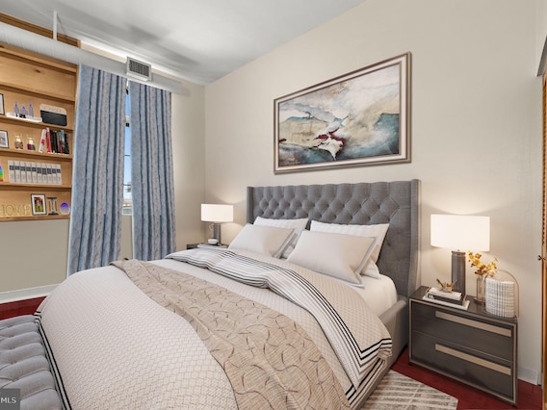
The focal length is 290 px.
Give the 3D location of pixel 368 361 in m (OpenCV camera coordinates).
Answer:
(0.45, 0.74, 1.37)

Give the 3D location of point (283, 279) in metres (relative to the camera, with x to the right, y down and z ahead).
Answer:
(0.05, 0.42, 1.62)

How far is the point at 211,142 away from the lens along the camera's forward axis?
4.32m

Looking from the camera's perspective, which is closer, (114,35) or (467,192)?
(467,192)

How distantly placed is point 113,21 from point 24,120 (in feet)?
4.66

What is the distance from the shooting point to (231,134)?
3.97 metres

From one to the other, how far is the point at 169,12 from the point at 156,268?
2.42 m

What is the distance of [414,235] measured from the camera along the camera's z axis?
7.35ft

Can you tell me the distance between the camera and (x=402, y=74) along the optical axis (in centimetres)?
237

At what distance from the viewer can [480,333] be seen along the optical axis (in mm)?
1756

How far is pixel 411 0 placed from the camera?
2.33 m

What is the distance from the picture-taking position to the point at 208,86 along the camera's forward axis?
173 inches

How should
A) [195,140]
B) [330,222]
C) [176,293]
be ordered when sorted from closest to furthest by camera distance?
[176,293] → [330,222] → [195,140]

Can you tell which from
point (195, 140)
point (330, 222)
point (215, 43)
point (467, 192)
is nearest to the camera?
point (467, 192)

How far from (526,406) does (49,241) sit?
4301 mm

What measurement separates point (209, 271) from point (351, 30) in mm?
2528

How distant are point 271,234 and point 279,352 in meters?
1.63

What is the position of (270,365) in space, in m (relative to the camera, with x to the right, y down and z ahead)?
(-0.01, 0.58, 1.03)

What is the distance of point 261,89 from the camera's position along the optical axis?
3561 millimetres

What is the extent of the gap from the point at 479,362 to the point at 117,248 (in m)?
3.62

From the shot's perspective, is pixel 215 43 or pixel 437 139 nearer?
pixel 437 139

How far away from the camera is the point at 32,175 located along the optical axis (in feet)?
9.89

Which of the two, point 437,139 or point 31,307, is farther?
point 31,307
